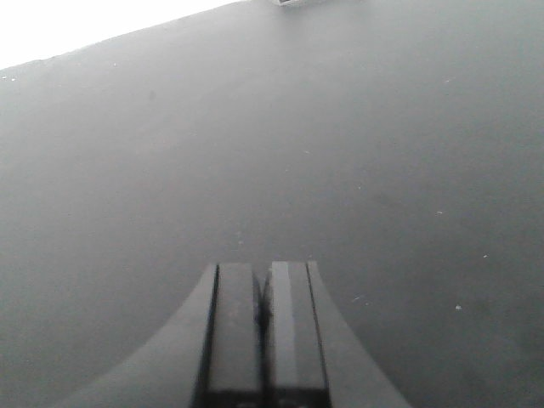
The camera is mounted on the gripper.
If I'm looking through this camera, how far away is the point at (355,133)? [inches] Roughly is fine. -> Around 14 inches.
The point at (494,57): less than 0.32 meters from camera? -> Nope.
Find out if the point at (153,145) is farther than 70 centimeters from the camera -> Nope.
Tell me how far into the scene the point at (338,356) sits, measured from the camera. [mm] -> Around 79 millimeters.
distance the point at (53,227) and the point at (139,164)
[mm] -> Around 95 millimeters.
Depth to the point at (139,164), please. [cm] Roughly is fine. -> Around 41 centimeters.
